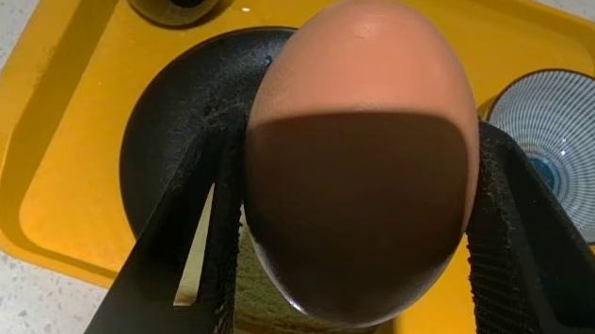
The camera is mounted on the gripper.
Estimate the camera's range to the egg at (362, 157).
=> 4.1 in
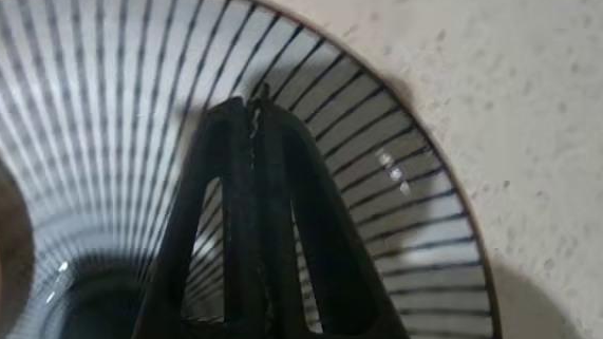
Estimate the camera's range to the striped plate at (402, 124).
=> 7.2 in
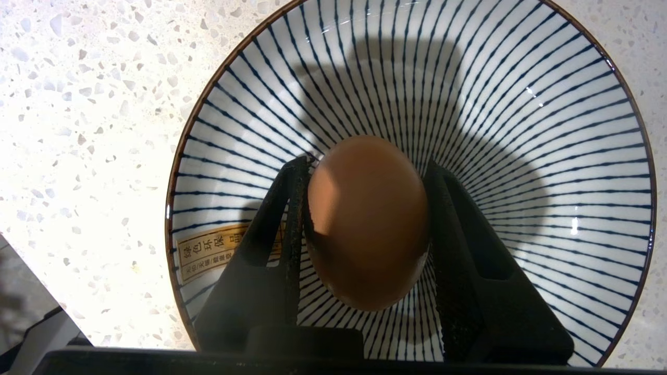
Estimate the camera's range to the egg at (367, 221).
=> 4.0 in
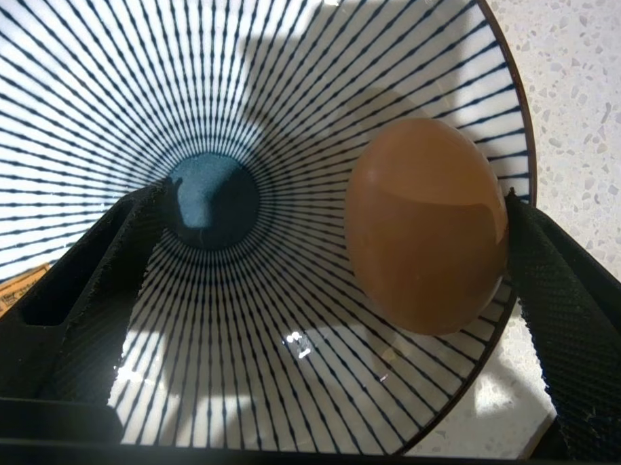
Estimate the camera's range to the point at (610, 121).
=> 6.4 in
